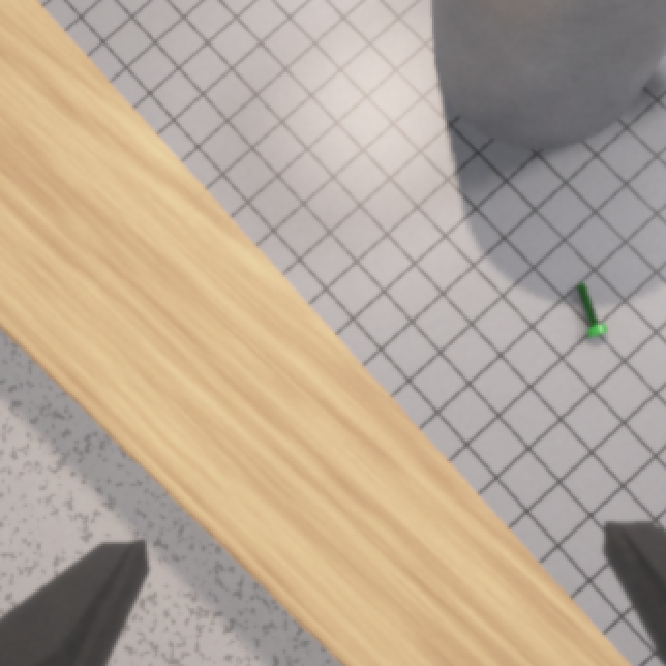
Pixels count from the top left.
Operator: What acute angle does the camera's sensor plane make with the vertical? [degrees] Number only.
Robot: 79
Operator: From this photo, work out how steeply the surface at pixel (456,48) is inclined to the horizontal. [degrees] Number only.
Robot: 89
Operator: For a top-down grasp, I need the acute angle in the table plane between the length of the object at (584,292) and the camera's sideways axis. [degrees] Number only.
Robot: 73
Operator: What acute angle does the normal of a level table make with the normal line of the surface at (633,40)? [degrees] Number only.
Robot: 89
